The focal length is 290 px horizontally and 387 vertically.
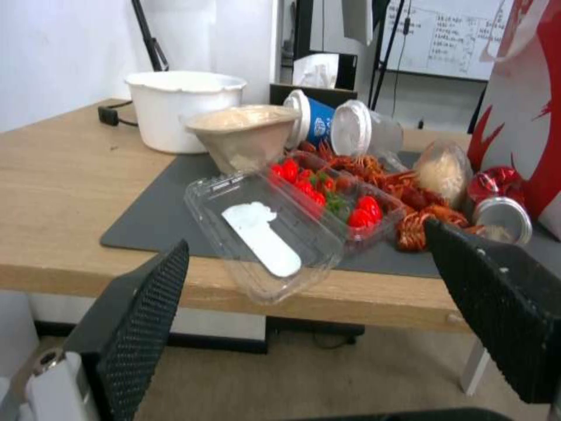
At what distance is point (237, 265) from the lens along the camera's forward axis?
0.881 feet

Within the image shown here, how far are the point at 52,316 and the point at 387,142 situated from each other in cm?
130.4

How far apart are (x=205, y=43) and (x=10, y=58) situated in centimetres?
55.6

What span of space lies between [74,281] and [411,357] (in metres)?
1.270

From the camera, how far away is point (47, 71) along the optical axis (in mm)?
805

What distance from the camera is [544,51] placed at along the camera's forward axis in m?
0.401

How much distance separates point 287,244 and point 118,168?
0.310 meters

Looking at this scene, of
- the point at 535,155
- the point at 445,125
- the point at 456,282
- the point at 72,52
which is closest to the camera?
the point at 456,282

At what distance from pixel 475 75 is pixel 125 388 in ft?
10.343

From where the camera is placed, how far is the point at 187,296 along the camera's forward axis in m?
0.255

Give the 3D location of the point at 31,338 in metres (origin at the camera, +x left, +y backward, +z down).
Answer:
(0.949, -1.066, 0.348)

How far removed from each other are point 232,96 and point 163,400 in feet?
2.808

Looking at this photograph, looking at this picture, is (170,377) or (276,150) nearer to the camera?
(276,150)

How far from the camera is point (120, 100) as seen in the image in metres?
0.826

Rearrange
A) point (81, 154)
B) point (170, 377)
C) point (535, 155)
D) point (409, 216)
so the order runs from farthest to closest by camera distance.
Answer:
point (170, 377), point (81, 154), point (535, 155), point (409, 216)

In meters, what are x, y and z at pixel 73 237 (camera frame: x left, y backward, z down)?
(0.215, -0.292, 0.017)

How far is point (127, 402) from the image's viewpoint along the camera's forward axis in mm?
78

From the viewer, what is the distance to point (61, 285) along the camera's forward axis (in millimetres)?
255

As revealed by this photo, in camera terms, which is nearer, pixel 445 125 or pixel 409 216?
pixel 409 216

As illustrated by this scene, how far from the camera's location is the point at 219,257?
0.282 meters

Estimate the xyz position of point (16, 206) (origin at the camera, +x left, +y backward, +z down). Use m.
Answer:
(0.314, -0.332, -0.008)

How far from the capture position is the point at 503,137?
477 millimetres

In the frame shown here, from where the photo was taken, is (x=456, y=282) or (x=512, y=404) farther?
(x=512, y=404)
